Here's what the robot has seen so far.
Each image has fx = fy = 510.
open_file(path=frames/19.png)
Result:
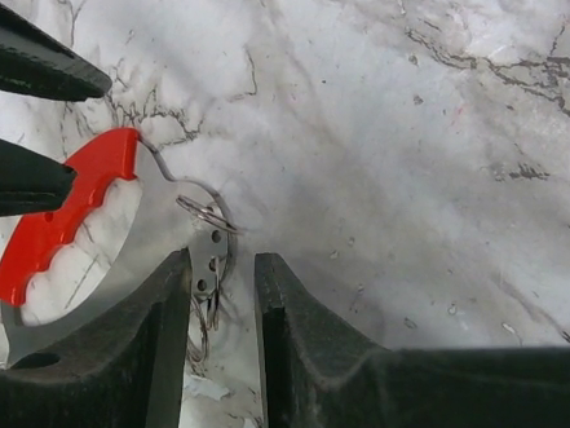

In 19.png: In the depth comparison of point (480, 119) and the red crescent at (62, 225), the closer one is point (480, 119).
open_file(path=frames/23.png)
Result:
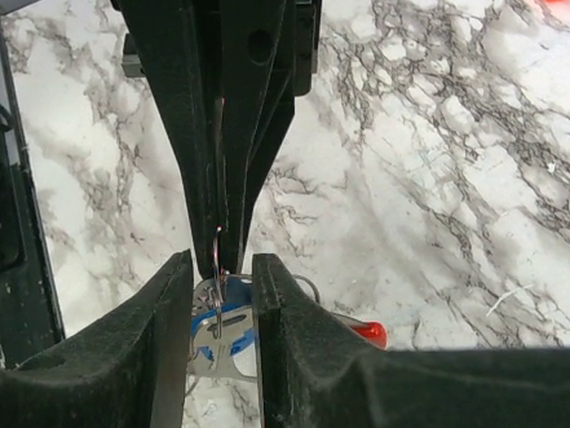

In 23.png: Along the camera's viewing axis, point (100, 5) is 56.2 centimetres out.
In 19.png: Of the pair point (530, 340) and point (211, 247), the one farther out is point (211, 247).
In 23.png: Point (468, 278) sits 37.3 centimetres from the camera.
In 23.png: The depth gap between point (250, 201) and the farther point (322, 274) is 19.5 centimetres.
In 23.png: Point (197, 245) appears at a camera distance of 16.9 centimetres.
